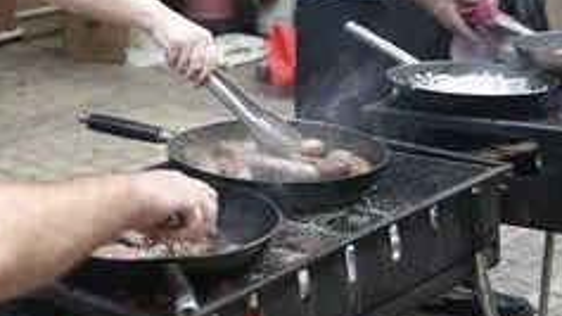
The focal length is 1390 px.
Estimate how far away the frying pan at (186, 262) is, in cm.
217.0
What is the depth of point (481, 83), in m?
3.305
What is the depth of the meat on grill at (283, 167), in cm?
269.5
